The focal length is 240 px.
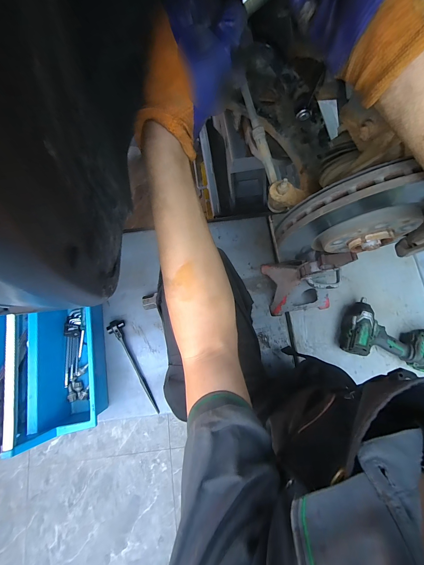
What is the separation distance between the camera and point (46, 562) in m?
1.182

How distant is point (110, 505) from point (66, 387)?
40.51 inches

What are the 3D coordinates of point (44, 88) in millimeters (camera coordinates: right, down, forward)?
(-165, -192, 237)

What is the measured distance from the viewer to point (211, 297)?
0.915 feet

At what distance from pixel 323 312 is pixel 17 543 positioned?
1804 mm

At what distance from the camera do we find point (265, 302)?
787 millimetres

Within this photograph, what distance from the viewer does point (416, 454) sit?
173 millimetres

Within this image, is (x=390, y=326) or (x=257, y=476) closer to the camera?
(x=257, y=476)

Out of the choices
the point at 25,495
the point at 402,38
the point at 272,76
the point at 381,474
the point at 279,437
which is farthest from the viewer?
the point at 25,495

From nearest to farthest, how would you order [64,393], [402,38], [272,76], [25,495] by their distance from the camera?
[402,38] → [272,76] → [64,393] → [25,495]

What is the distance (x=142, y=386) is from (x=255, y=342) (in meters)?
0.437

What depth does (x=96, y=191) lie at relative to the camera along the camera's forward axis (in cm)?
27.7

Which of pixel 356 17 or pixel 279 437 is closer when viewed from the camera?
pixel 356 17

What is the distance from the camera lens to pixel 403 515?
14.3cm

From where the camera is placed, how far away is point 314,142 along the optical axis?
0.526 meters

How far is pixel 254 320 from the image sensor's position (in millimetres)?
774

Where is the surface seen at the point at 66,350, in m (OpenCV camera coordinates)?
(-0.428, 0.200, 0.708)

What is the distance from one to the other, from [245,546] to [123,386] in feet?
2.114

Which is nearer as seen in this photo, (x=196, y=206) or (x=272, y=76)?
(x=196, y=206)

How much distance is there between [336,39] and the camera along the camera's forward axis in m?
0.213

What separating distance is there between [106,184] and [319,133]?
0.470 m

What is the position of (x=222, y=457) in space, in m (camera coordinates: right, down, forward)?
(0.009, 0.152, 0.209)

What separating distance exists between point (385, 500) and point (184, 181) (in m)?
0.291
